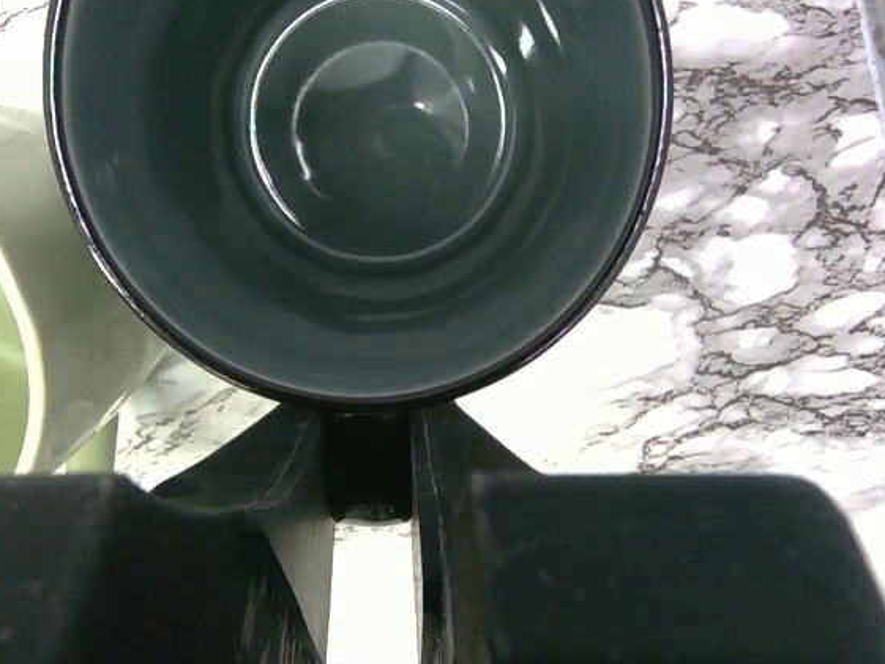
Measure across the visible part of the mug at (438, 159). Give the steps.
Real size ≈ 9.2 cm
Edge pixels: (54, 159), (663, 159)
Size in pixels = 663 - 54 = 609 px
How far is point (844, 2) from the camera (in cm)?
16.5
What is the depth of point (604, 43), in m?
0.10
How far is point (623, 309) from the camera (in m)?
0.19
